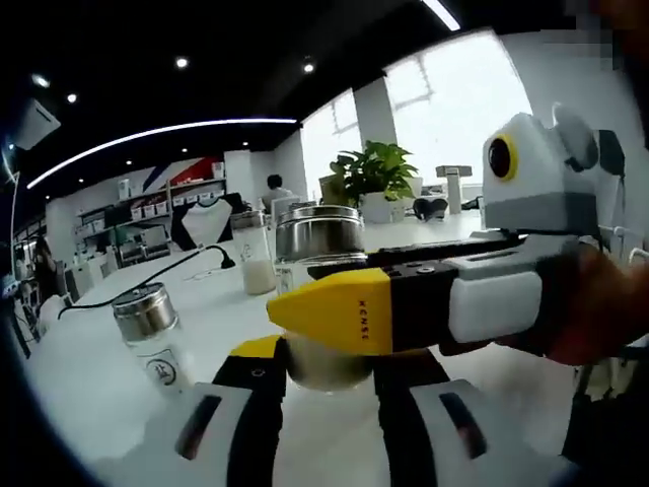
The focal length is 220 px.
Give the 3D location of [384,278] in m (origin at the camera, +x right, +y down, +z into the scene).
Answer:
(0.016, 0.010, 0.062)

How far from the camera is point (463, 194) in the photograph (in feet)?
6.287

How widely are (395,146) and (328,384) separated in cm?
91.3

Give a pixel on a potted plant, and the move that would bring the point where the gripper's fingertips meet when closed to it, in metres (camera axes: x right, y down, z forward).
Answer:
(375, 172), offset (0.187, -0.346, 0.733)

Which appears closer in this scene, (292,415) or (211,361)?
(292,415)

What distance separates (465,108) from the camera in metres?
1.618

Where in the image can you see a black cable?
(169, 268)

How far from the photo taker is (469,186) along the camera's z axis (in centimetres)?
185.2

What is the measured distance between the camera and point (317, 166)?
3945mm

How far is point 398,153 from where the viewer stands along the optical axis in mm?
828

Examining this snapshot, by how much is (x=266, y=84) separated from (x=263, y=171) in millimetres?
2618

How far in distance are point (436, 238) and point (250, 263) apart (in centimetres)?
44.1

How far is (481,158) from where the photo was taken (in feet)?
5.560

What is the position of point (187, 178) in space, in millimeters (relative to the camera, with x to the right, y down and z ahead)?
(-3405, -1531, 4035)

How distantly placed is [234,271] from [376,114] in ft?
9.501

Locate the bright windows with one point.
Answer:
(455, 101)

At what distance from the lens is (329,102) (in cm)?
318.1

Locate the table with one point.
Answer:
(91, 375)

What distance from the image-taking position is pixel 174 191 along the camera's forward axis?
3.811 m

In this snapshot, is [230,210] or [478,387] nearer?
[478,387]

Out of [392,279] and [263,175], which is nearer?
[392,279]
